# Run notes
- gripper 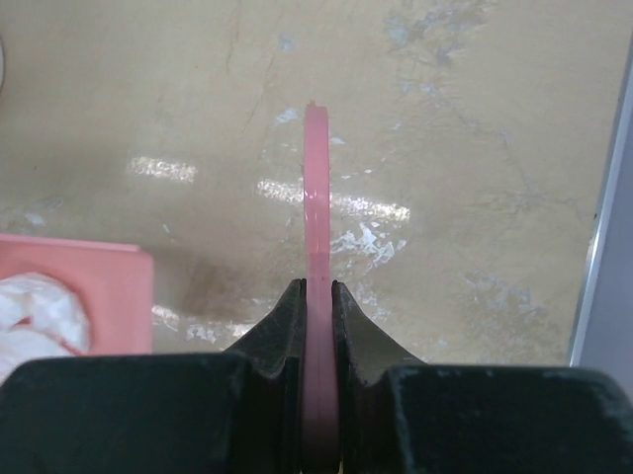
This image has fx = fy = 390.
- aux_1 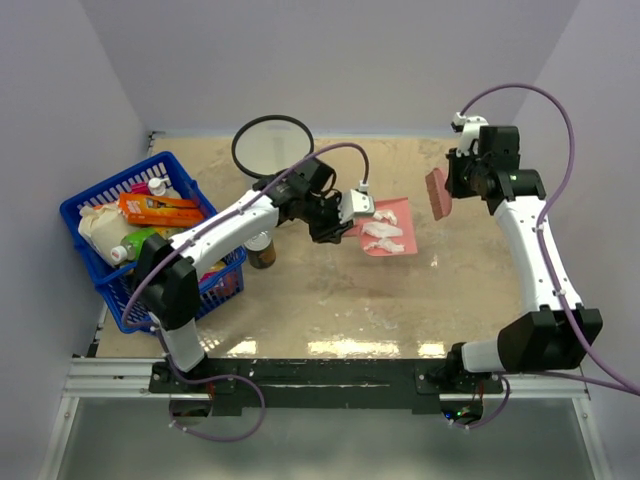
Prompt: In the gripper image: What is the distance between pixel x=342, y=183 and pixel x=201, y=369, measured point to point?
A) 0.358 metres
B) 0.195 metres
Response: A)

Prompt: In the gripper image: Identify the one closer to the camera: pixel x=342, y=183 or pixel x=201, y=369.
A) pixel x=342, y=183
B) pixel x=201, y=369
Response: B)

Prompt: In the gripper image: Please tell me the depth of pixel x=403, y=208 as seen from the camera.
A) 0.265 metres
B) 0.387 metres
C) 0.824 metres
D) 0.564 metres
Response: B)

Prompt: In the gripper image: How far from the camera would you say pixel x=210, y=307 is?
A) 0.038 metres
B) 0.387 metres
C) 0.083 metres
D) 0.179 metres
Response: B)

